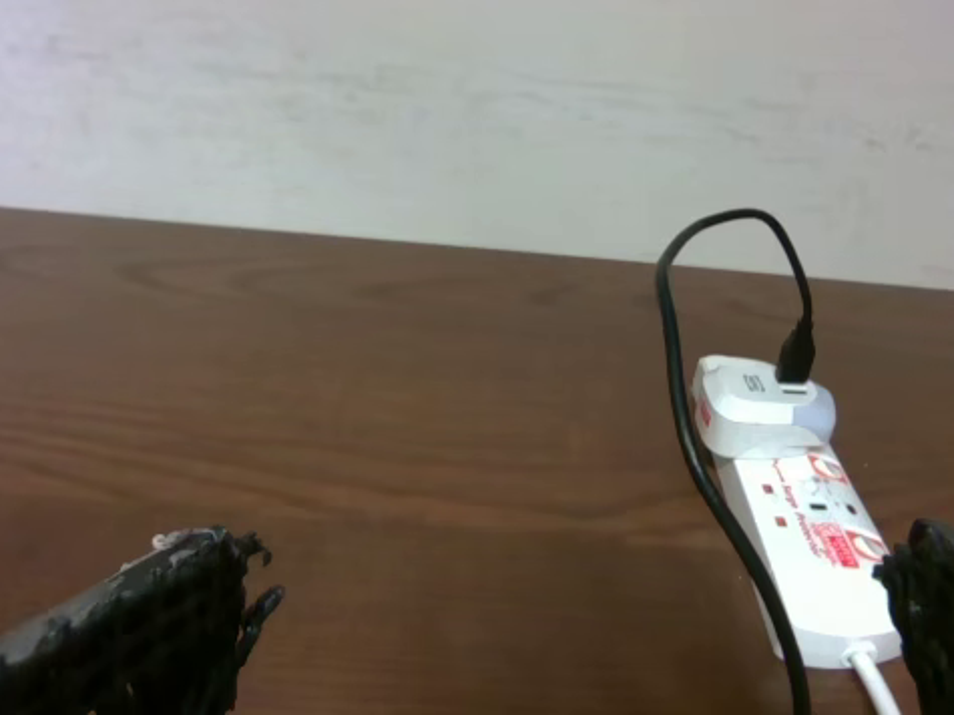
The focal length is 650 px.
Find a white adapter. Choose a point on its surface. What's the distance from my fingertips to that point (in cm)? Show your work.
Where the fingertips would meet: pixel (555, 589), depth ≈ 9.5 cm
White adapter: pixel (766, 420), depth ≈ 33.9 cm
Ahead = object depth - fingertip depth = 33.9 - 9.5 = 24.4 cm
Right of the fingertips ≈ 10.9 cm
Down from the fingertips ≈ 0.2 cm
Straight-line distance = sqrt(ahead^2 + right^2 + down^2) = sqrt(24.4^2 + 10.9^2 + 0.2^2) = 26.7 cm
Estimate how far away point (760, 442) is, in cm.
34.4
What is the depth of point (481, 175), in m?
0.59
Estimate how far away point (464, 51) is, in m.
0.53
